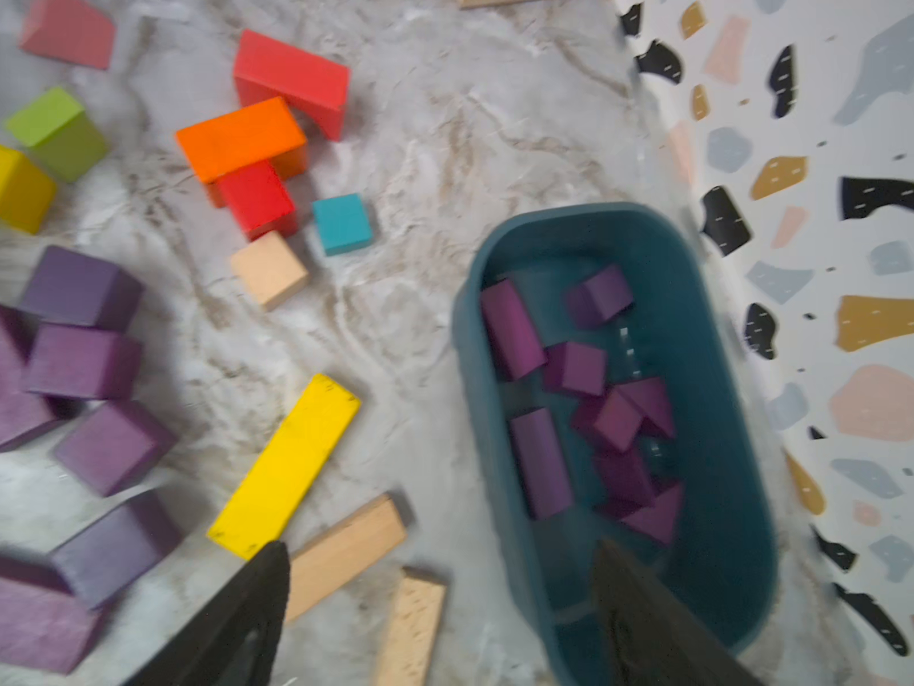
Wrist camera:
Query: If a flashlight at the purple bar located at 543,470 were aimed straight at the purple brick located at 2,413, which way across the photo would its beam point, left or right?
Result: left
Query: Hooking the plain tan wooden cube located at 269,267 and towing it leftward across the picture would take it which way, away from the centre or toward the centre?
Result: away from the centre
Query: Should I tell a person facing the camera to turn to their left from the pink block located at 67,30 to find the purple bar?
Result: yes
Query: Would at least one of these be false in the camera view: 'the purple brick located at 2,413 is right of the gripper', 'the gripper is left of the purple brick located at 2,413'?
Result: yes
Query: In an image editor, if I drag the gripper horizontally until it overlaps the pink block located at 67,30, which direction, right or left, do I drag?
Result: left
